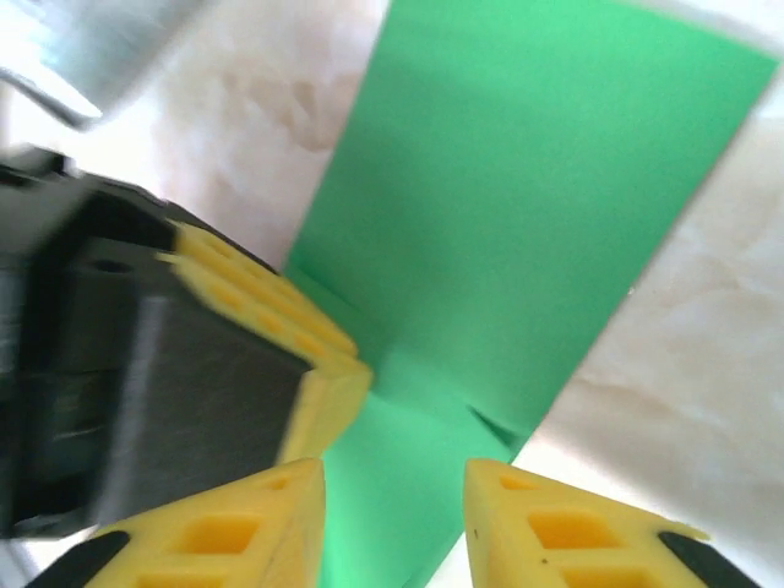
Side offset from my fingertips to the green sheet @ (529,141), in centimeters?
3.4 to the right
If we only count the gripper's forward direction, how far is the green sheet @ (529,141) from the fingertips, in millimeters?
55
